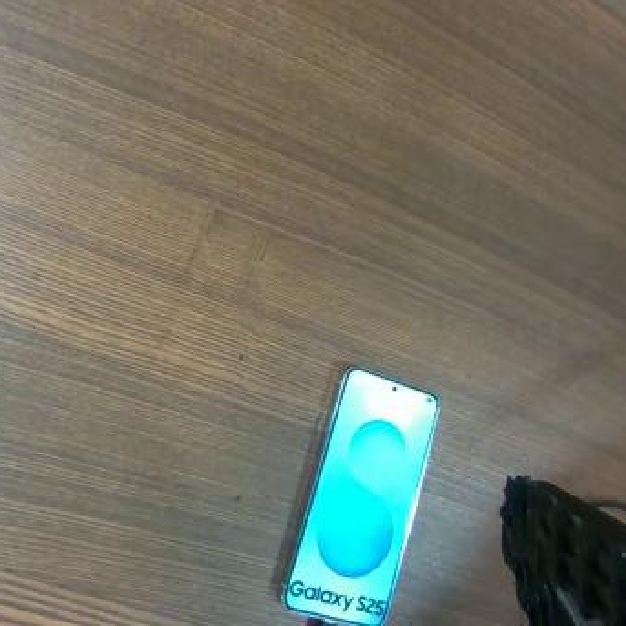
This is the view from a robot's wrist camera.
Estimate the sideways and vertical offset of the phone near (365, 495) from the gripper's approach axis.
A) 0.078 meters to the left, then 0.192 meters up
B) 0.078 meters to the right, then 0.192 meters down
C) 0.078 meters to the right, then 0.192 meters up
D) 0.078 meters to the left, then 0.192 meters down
B
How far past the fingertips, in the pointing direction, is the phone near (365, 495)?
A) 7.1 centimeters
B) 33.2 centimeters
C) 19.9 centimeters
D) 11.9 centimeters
C
